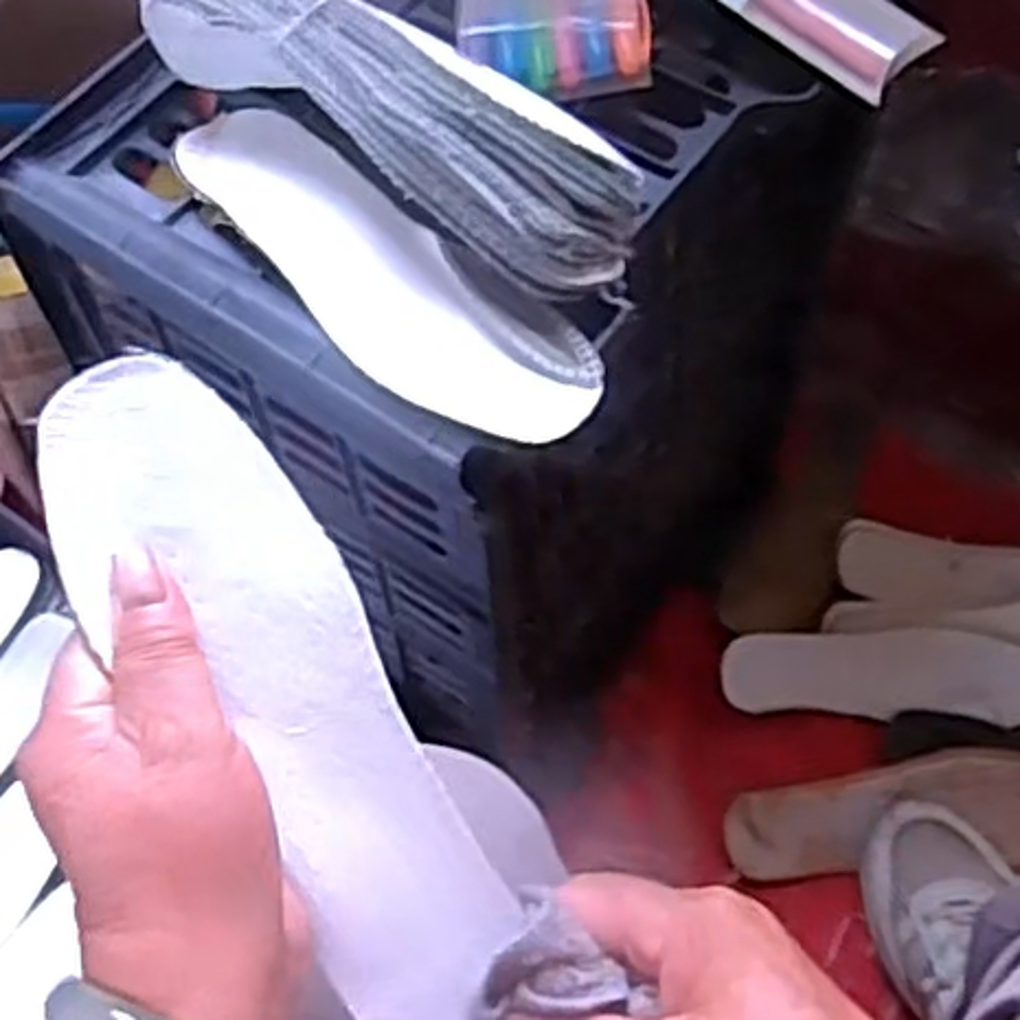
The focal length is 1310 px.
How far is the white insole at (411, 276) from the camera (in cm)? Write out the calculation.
Edge pixels: (181, 136), (576, 430)
True span ≈ 19.3 cm
Apparent span = sqrt((576 - 181)^2 + (430 - 136)^2) = 492 px
Depth = focal length * true span / apparent span = 1310 * 19.3 / 492 = 51.4 cm
